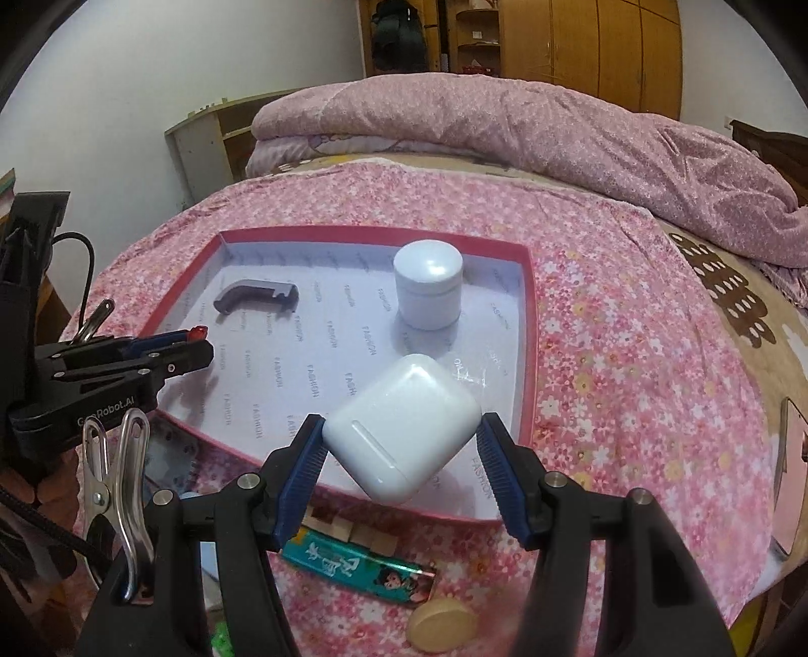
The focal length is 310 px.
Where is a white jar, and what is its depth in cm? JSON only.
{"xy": [427, 268], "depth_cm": 17.1}
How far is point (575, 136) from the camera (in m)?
0.451
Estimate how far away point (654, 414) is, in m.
0.138
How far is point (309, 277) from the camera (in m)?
0.241
